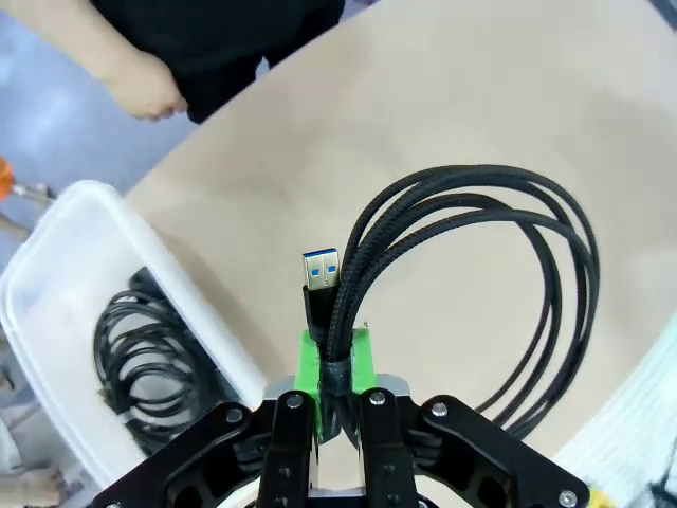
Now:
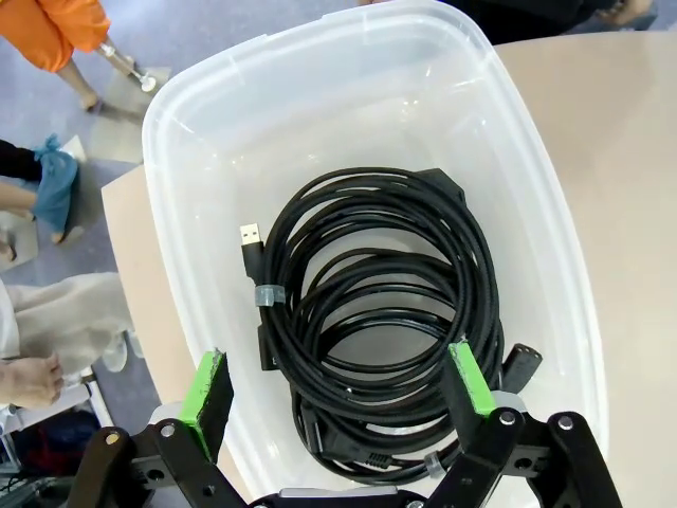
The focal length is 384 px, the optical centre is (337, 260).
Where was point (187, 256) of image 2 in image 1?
[35, 367]
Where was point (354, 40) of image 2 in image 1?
[63, 222]
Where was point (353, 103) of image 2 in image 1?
[104, 236]
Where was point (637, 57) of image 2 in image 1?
[327, 60]
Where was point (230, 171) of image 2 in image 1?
[64, 303]
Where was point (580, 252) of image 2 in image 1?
[187, 304]
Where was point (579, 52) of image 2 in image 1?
[260, 97]
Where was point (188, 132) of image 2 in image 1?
[23, 299]
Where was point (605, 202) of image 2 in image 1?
[305, 218]
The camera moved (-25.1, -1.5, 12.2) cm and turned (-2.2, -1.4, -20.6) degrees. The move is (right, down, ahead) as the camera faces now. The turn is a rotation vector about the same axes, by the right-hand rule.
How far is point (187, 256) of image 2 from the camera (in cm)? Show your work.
In image 1: (35, 367)
Lens distortion: too large to triangulate
Depth ≈ 19.4 cm
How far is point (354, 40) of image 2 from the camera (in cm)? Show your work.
In image 1: (63, 222)
Lens distortion: too large to triangulate
Depth ≈ 20.5 cm
